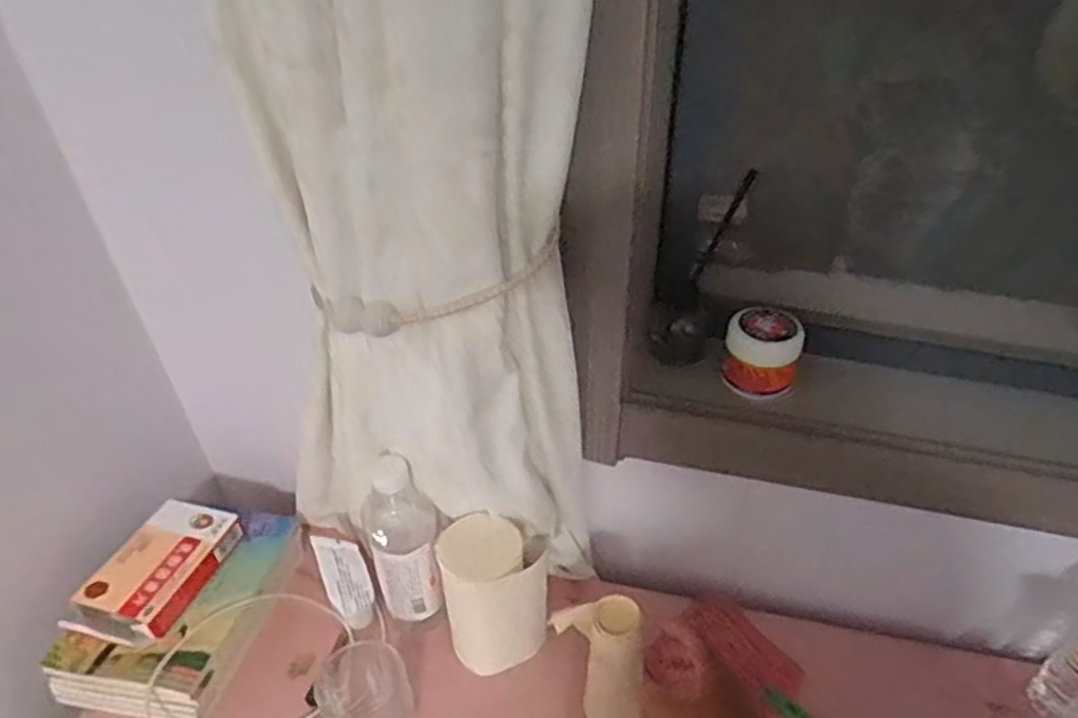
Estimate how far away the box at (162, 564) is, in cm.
73.2
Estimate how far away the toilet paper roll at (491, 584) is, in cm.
72.5
